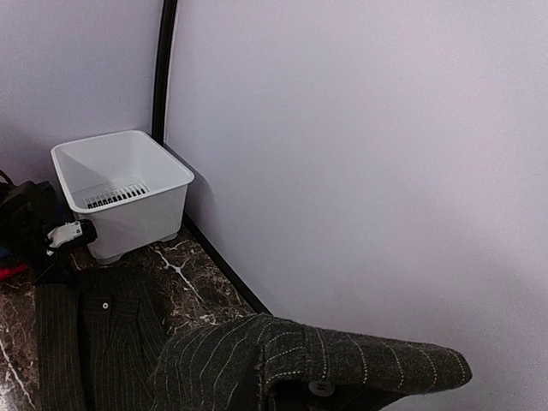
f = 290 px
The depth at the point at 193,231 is 29.8 in.
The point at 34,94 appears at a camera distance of 21.1 in.
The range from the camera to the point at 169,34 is 26.2 in.
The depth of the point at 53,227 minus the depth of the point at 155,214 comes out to -7.2 in.
